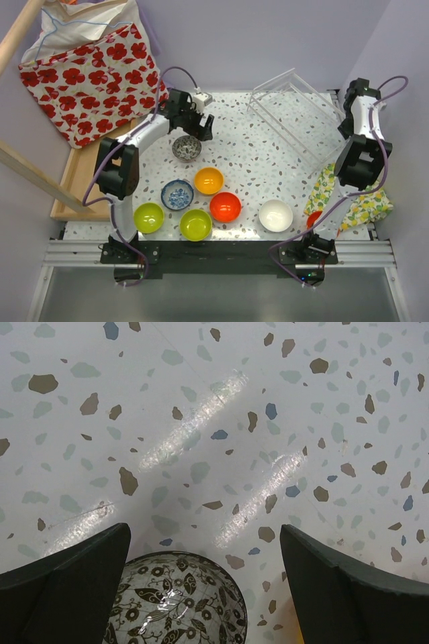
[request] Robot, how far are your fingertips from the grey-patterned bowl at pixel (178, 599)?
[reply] 11.7 cm.
